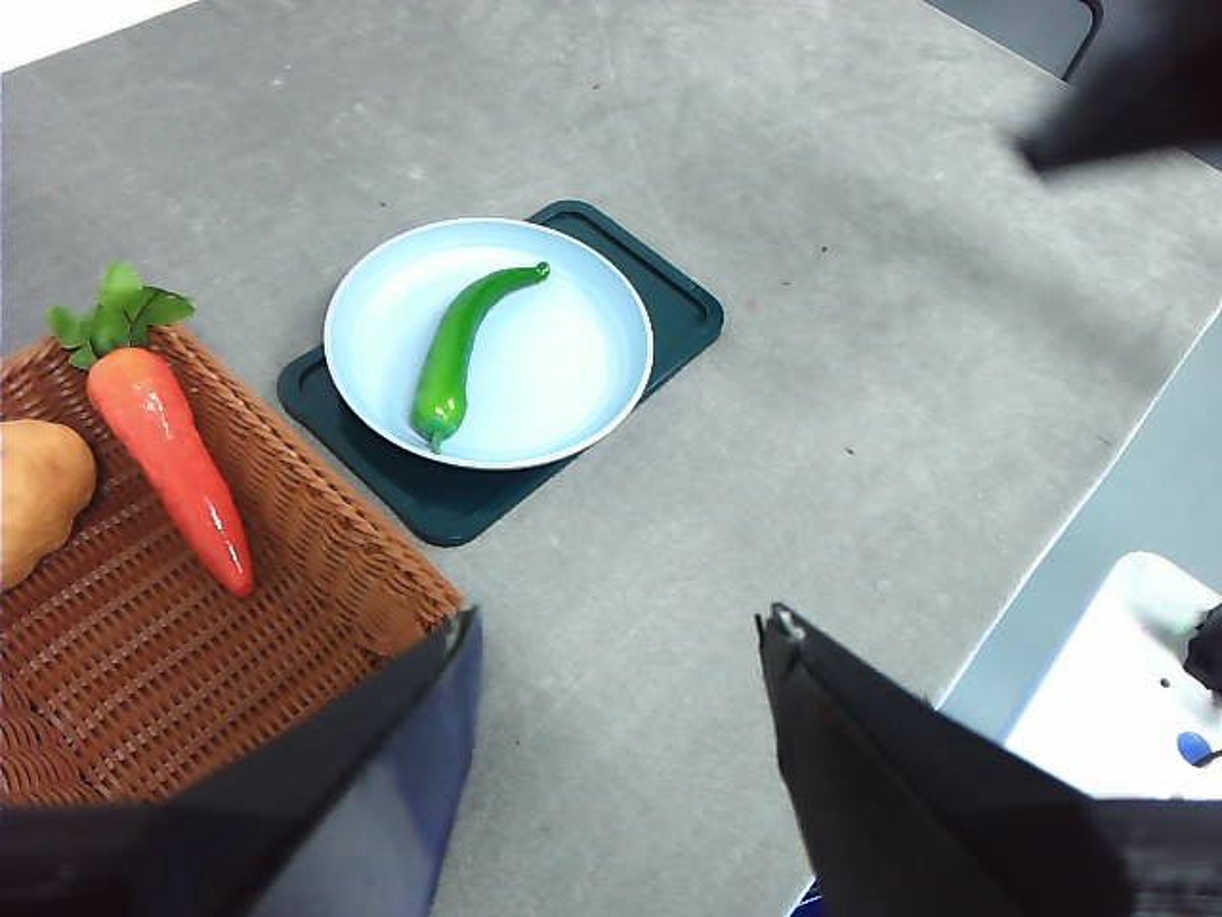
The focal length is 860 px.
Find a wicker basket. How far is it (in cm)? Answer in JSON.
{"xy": [146, 677], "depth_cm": 41.4}
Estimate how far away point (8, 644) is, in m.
0.414
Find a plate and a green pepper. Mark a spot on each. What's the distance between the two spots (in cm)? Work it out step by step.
Plate: pixel (562, 358), depth: about 56.9 cm
Green pepper: pixel (440, 409), depth: about 50.1 cm
Gap in the image plane: about 7.6 cm
Depth gap = 56.9 - 50.1 = 6.8 cm
Distance = sqrt(gap in the image plane^2 + depth gap^2) = sqrt(7.6^2 + 6.8^2) = 10.2 cm
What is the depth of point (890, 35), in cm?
84.9
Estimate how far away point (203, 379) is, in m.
0.457
